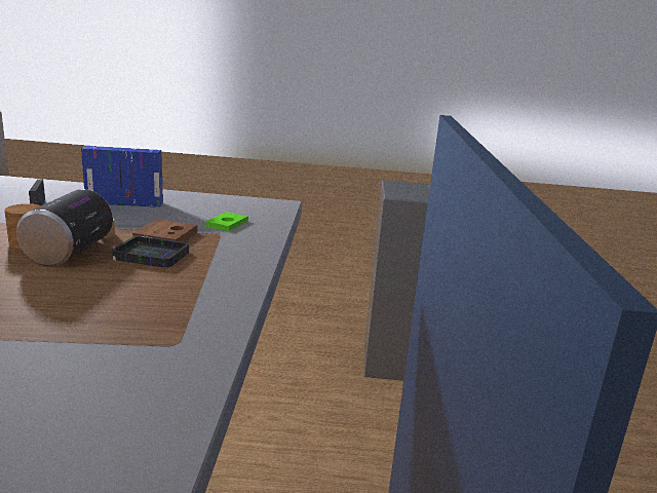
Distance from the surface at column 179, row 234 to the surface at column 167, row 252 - 5.0 centimetres
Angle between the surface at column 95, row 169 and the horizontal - 90 degrees
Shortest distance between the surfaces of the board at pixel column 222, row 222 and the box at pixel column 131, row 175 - 11.8 centimetres
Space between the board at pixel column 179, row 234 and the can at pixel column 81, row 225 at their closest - 3.0 centimetres
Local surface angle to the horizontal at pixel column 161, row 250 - 2 degrees
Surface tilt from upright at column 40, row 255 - 0 degrees
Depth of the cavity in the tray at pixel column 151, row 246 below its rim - 0.8 centimetres
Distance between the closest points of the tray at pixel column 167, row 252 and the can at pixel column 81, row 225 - 2.8 centimetres
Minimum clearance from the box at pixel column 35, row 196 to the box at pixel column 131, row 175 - 6.5 centimetres
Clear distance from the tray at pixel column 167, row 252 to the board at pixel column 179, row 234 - 0.5 centimetres
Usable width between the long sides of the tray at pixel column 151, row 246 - 5.8 centimetres
